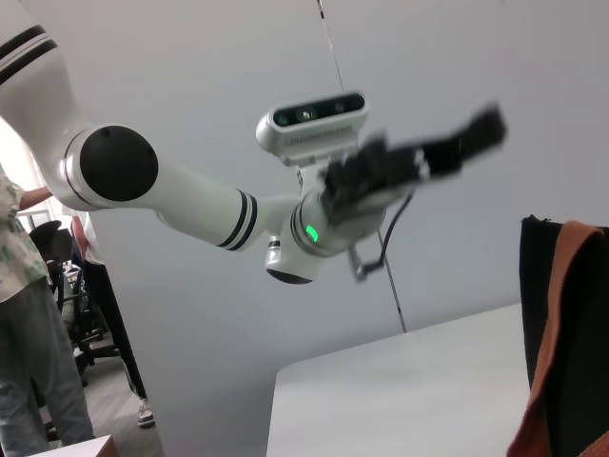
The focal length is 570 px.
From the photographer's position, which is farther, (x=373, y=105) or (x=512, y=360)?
(x=373, y=105)

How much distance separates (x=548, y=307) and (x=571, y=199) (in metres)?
0.600

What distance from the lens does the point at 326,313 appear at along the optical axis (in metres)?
0.860

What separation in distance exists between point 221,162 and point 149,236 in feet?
0.505

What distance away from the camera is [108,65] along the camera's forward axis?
0.821 meters

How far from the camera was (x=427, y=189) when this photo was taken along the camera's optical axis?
32.93 inches

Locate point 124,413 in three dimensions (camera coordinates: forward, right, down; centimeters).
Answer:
(285.1, -91.6, 90.1)

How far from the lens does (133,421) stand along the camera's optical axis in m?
2.708

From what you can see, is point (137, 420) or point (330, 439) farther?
point (137, 420)

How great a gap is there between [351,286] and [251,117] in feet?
0.938

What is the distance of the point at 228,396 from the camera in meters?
0.876

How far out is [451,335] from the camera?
0.773 meters

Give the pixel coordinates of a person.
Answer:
[29, 313]

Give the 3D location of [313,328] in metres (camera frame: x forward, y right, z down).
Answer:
(0.863, 0.004, 0.148)

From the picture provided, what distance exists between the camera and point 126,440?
250.0cm

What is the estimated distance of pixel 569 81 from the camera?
2.669 ft

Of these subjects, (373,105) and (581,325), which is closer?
(581,325)

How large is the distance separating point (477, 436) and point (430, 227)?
1.263ft
